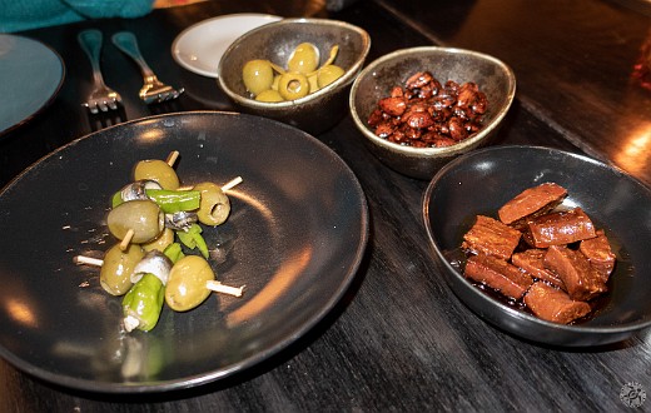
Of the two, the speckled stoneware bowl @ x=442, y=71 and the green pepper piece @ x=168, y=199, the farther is the speckled stoneware bowl.
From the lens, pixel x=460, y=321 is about 18.1 inches away.
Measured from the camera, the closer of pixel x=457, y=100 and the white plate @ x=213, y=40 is pixel x=457, y=100.
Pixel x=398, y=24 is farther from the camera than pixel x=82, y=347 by 11.7 inches.
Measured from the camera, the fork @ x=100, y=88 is 24.8 inches away.
